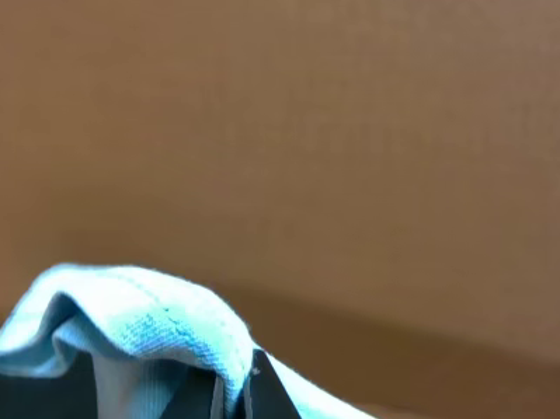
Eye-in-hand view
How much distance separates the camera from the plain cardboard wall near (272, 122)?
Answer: It's about 36.0 cm away.
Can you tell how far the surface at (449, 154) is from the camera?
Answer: About 38.4 cm from the camera.
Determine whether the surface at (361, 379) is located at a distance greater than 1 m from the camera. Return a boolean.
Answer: false
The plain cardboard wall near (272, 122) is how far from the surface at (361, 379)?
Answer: About 43.4 cm apart.
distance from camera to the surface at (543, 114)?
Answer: The depth is 35.6 cm.
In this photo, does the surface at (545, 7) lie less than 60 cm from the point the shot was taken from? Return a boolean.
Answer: true
